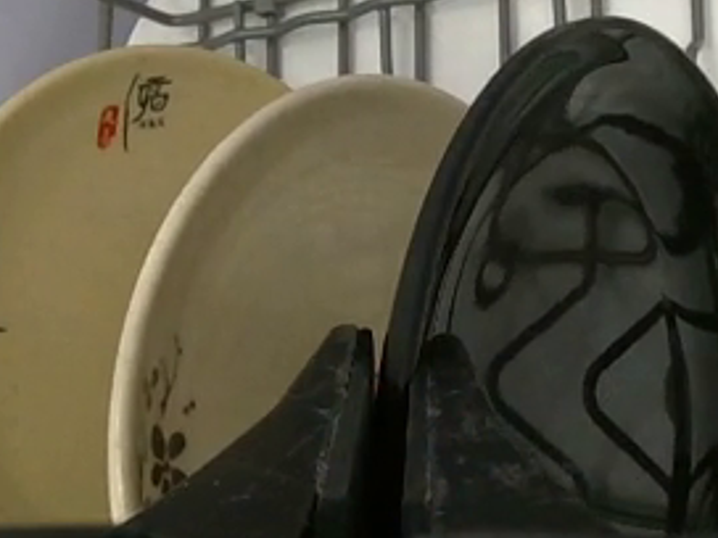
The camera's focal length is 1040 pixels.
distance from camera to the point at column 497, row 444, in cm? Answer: Roughly 10.0 centimeters
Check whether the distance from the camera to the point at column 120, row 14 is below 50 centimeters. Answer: Yes
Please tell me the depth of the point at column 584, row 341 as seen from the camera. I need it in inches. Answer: Roughly 7.0 inches
